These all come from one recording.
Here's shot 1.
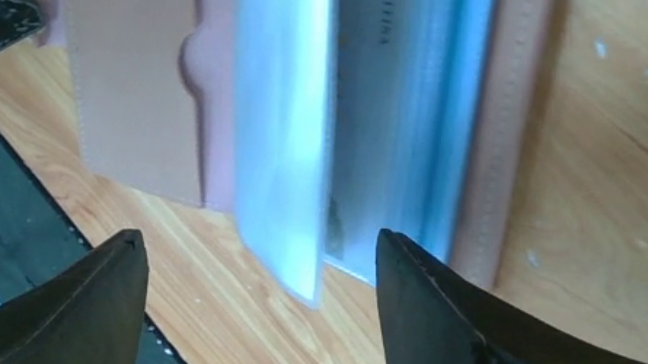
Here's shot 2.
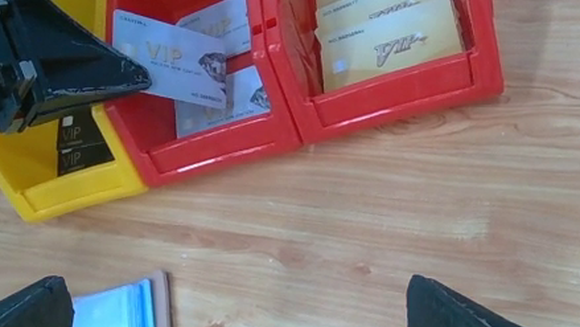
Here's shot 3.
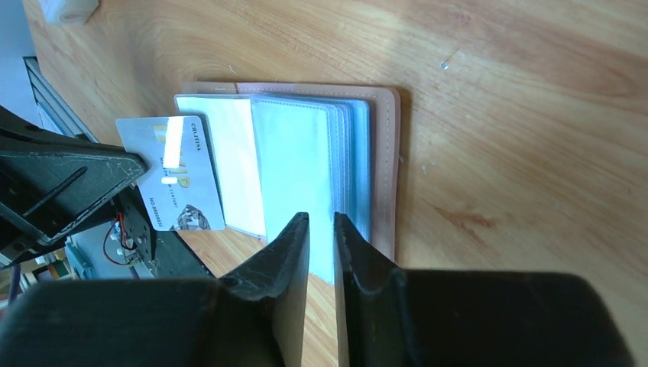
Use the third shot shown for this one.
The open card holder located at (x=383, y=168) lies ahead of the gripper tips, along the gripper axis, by 1.3 cm.
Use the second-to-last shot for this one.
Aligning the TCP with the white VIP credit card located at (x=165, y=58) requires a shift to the left.
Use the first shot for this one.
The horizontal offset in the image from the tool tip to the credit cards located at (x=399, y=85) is 3.9 cm right.
